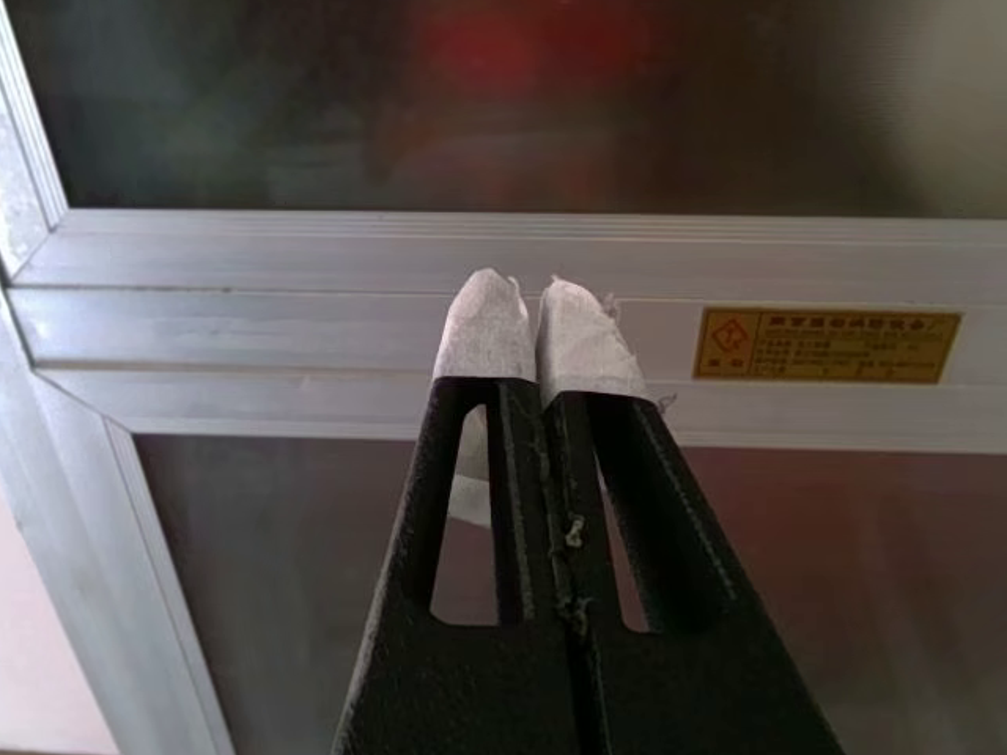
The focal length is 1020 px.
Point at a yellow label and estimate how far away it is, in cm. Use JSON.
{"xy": [771, 345], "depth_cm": 36.3}
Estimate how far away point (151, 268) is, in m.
0.377
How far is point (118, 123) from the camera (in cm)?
34.9
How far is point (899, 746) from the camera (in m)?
0.535
